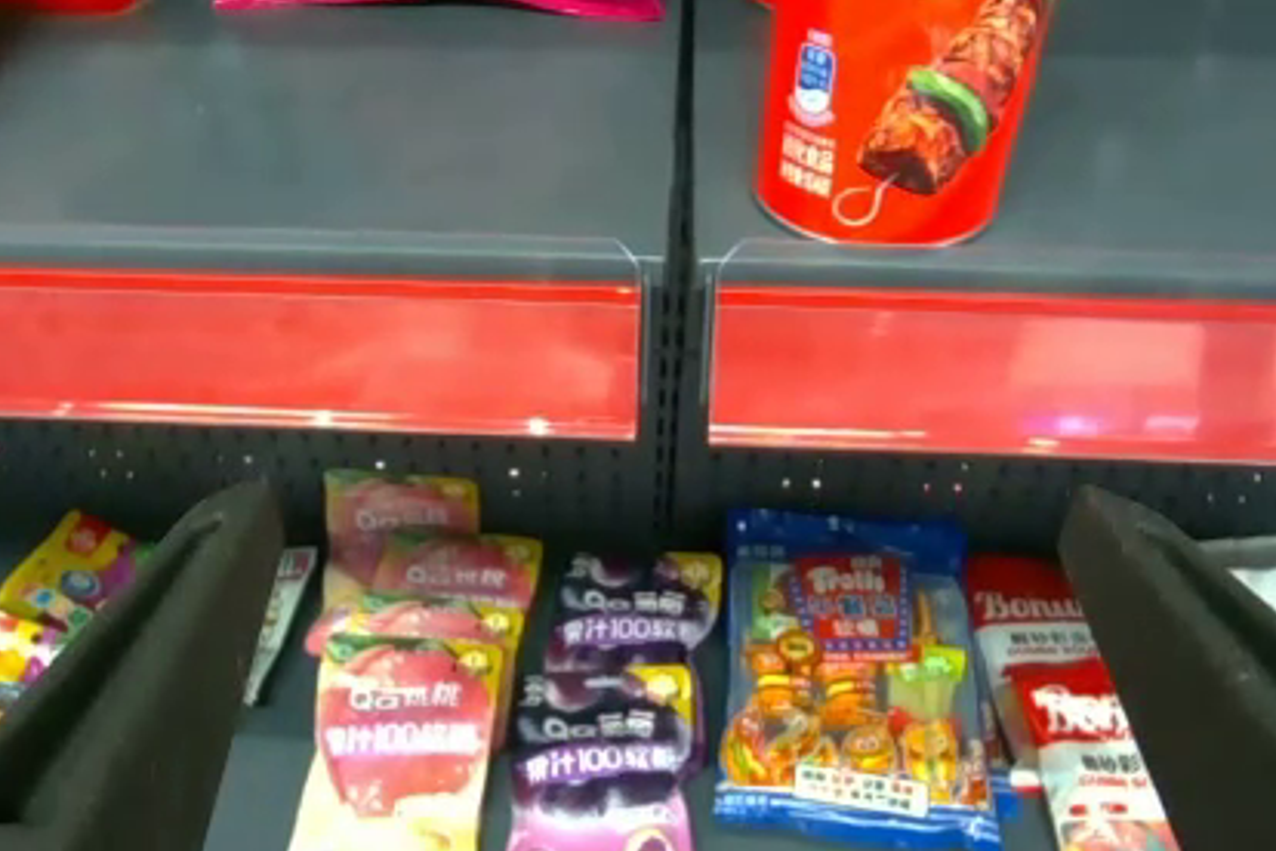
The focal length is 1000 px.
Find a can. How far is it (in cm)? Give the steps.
Position in the image: (901, 66)
Opposite edges: (765, 108), (1018, 120)
Apparent span = √((1018 - 765)² + (120 - 108)²) = 253 px
Real span ≈ 6.0 cm
Distance = focal length × real span / apparent span = 1000 × 6.0 / 253 = 23.7 cm
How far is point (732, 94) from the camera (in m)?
0.322
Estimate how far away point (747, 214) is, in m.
0.264
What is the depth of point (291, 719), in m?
0.633
